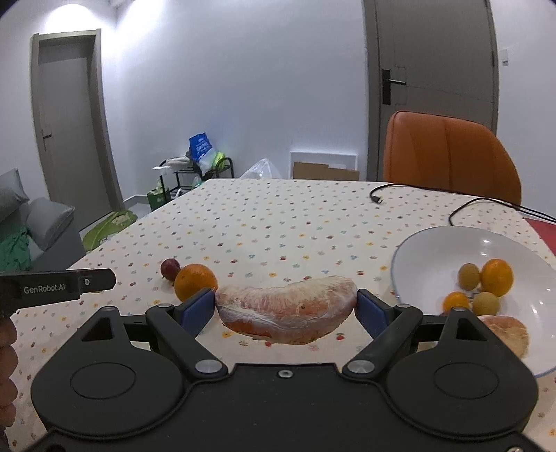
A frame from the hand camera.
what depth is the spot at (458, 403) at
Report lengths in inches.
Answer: 1.4
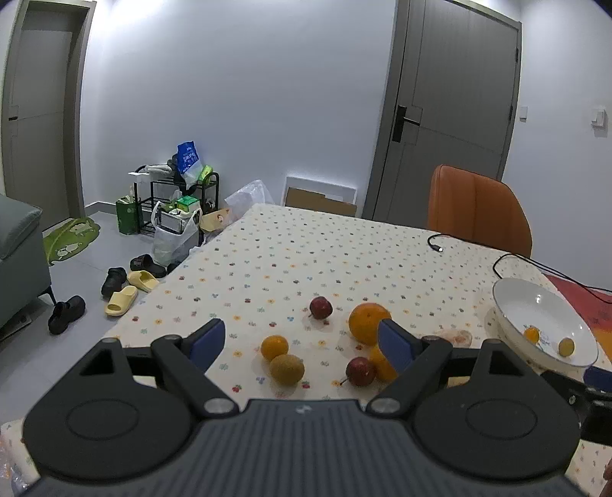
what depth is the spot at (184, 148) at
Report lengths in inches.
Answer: 63.5
